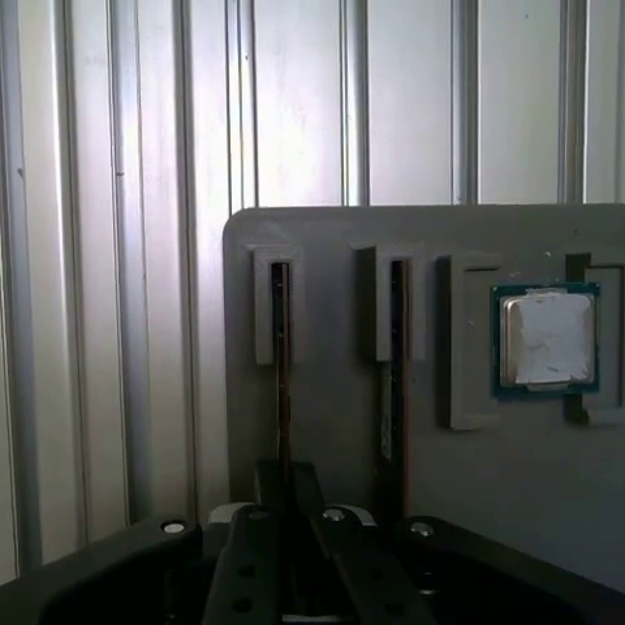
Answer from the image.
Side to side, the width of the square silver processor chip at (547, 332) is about 3 centimetres.
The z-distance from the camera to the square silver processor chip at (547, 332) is 16 centimetres.
